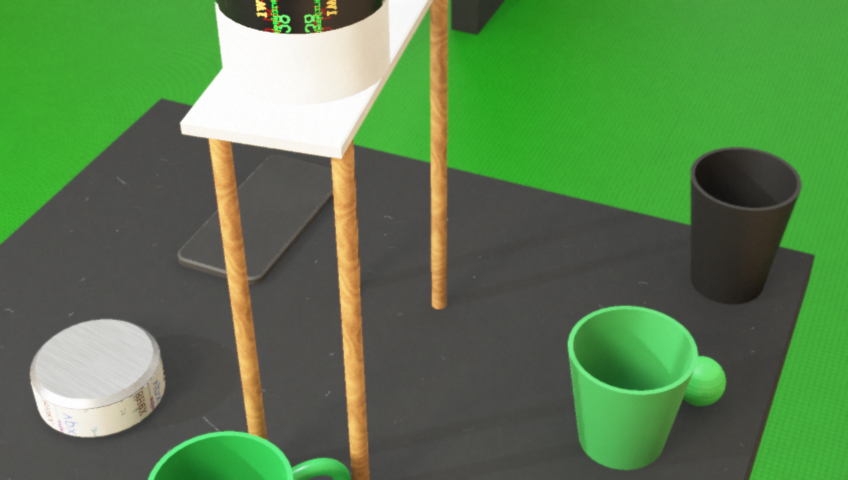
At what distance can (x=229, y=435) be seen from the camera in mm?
740

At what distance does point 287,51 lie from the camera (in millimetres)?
621

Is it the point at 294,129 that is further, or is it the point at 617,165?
the point at 617,165

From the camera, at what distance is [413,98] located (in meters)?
2.727

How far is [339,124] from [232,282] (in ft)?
0.445

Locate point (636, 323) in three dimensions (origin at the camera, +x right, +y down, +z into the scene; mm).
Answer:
(136, 54, 821)

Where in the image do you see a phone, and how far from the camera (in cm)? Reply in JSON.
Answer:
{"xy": [265, 217], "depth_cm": 101.4}

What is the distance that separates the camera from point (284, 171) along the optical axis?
106.3 centimetres

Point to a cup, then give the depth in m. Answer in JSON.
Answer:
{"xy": [633, 365], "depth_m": 0.837}

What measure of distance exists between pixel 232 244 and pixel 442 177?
8.31 inches

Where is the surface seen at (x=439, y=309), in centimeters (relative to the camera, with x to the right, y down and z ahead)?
(1.1, 5.1, 93.8)

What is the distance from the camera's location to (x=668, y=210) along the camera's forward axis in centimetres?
241.0

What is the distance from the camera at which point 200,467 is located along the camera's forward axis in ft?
2.461

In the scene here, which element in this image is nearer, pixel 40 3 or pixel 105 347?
pixel 105 347

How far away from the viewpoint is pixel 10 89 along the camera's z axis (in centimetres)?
277.0

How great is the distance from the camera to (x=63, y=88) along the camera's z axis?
109.09 inches

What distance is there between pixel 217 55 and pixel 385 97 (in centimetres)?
42.4

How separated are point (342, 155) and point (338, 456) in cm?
27.8

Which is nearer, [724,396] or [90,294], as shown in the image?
[724,396]
